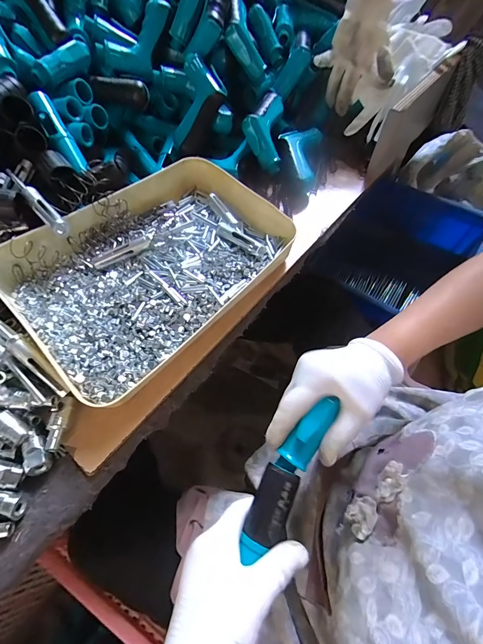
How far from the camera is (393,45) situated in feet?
1.550

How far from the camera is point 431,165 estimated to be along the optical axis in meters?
0.831

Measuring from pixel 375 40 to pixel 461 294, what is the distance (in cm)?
43.8

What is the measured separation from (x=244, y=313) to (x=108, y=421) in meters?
0.199

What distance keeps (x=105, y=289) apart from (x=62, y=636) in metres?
0.732

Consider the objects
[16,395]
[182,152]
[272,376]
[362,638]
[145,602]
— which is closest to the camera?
[362,638]

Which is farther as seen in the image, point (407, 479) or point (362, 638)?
point (407, 479)

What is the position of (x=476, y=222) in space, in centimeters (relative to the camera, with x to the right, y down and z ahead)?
(49.4, -20.8, 63.8)

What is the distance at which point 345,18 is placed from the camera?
455 millimetres

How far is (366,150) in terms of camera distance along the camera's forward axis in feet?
1.701

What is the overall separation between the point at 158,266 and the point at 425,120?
1.992 ft

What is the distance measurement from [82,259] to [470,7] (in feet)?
2.470

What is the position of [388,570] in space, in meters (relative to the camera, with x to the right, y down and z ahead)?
(0.100, 0.168, 0.206)

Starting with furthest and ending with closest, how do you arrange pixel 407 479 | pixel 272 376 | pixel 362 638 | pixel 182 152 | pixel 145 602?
pixel 272 376 > pixel 182 152 > pixel 145 602 > pixel 407 479 > pixel 362 638

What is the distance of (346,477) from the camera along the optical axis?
33.3 cm

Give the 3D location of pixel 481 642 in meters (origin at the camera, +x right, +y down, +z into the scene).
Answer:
(0.117, 0.157, 0.149)

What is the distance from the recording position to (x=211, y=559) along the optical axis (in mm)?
244

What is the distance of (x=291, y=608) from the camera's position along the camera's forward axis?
337 mm

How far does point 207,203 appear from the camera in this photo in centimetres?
45.9

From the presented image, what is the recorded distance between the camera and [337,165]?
0.525m

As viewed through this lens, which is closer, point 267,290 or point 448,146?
point 267,290

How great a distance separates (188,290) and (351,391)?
8.00 inches

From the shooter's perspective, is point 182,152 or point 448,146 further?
point 448,146
